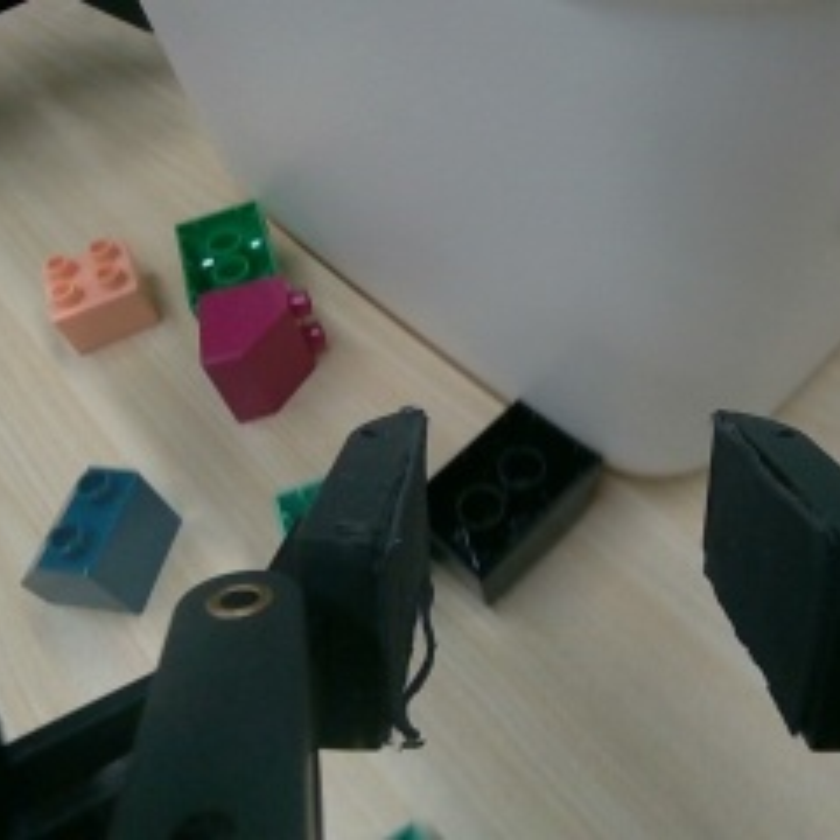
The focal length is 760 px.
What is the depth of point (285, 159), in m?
0.240
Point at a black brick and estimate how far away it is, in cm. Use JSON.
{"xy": [516, 495], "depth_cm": 20.6}
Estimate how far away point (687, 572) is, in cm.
21.0
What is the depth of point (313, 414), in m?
0.253
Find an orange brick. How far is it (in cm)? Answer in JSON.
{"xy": [96, 295], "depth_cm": 26.9}
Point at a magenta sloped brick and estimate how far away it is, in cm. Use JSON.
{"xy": [257, 348], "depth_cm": 23.5}
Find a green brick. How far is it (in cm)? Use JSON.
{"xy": [225, 250], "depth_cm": 27.2}
